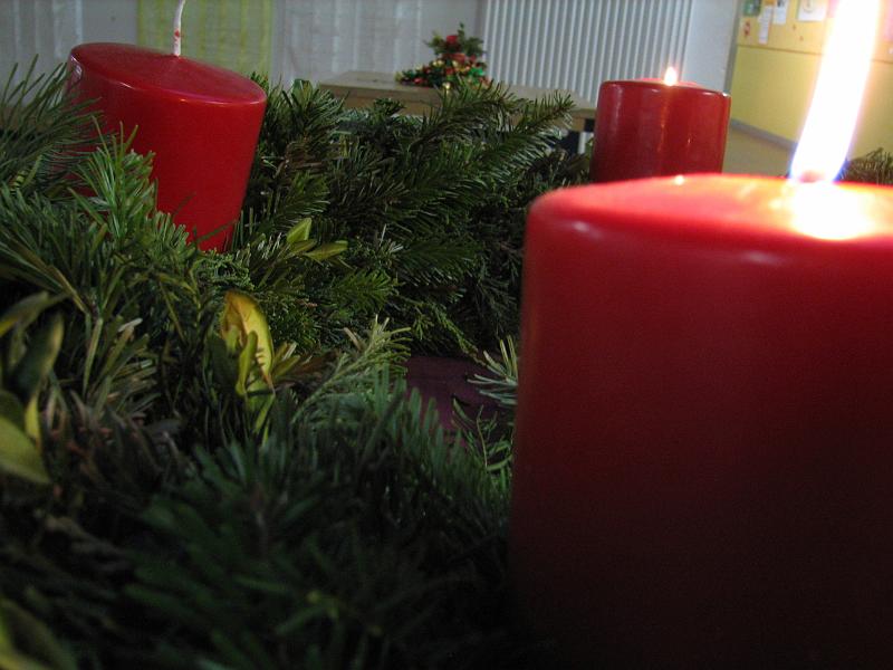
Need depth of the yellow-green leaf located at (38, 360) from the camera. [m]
approximately 0.447m
